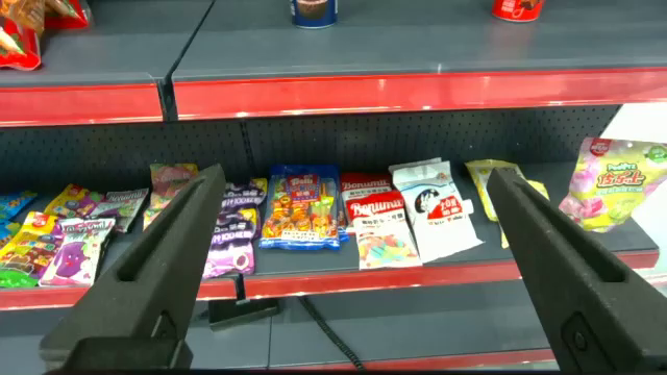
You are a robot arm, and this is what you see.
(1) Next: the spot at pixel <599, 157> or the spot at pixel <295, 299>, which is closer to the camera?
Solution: the spot at pixel <599, 157>
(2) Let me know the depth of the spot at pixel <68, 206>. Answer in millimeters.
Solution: roughly 780 mm
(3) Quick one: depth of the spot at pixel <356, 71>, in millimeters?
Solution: roughly 368 mm
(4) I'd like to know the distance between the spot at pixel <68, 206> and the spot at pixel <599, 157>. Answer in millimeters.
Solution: roughly 1141 mm
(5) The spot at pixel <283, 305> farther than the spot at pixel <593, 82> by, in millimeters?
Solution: roughly 641 mm
